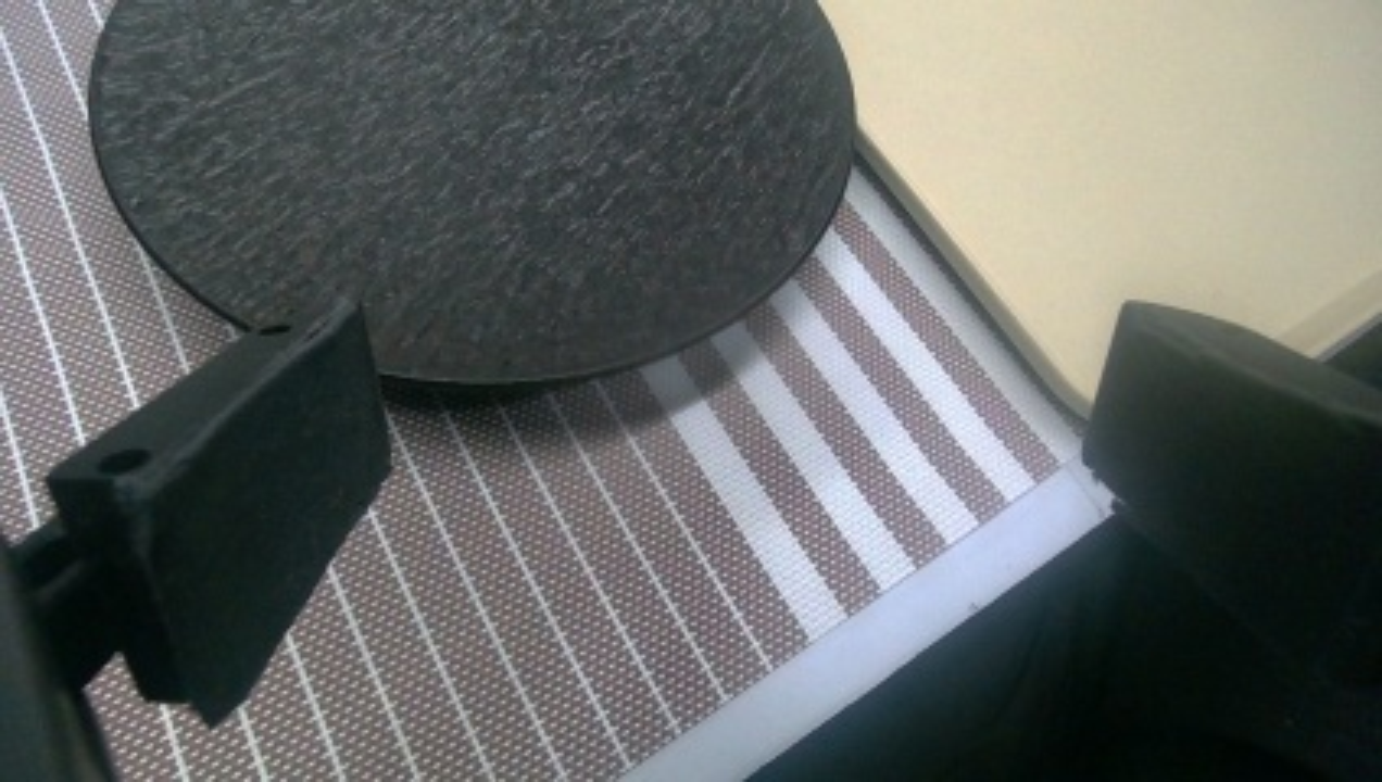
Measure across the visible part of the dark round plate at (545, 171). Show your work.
Actual size ≈ 18.5 cm
Edge pixels: (112, 193), (839, 193)
Size in pixels = 839 − 112 = 727 px
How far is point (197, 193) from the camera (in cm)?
17.6
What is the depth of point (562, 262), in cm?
18.6
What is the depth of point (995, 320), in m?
0.22
